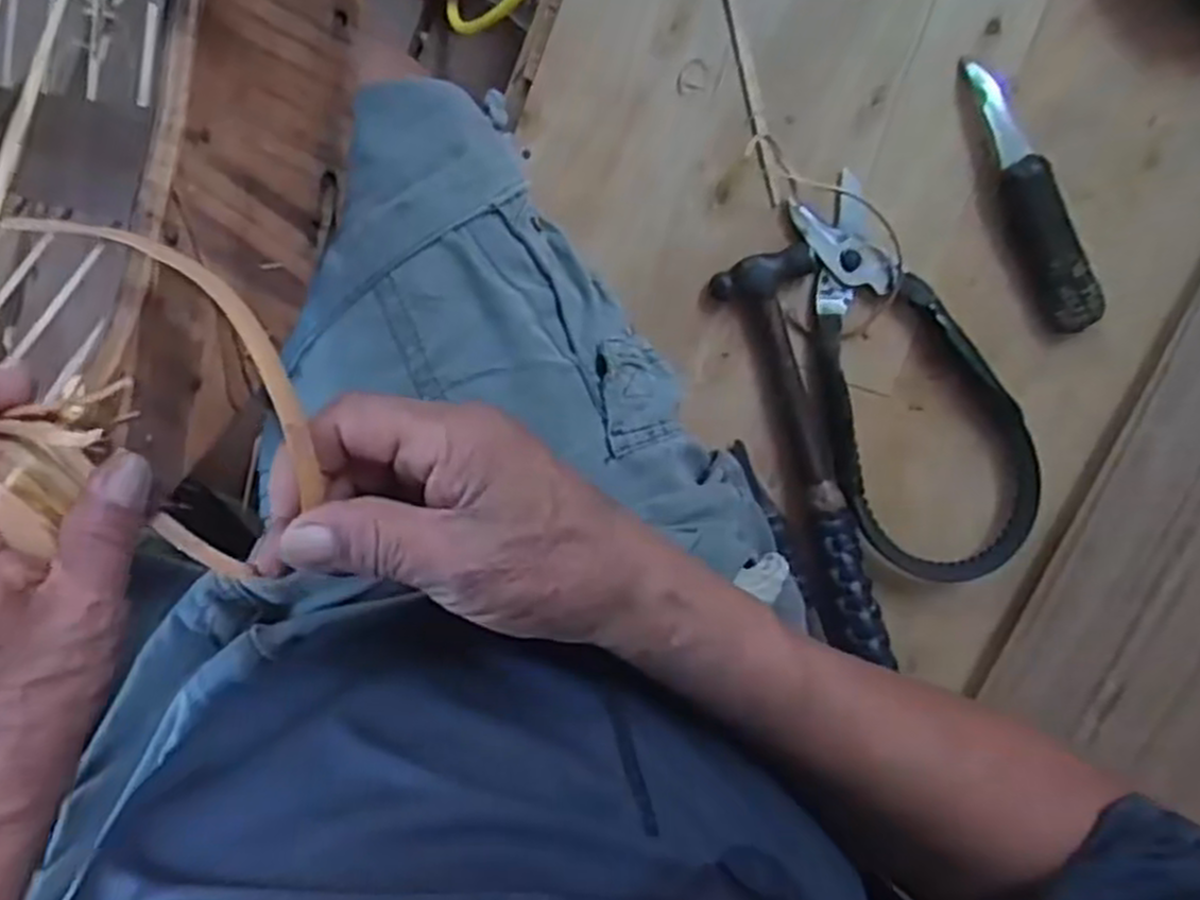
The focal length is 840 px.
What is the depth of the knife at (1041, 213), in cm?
42.6
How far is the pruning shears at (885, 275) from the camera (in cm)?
44.3
